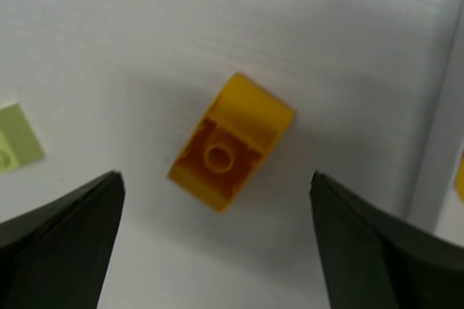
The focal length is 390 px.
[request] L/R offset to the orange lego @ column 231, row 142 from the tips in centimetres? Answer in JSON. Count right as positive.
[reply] {"right_cm": 0.5}
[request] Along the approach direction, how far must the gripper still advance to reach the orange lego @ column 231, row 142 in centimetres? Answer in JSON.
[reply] {"value_cm": 2.3}
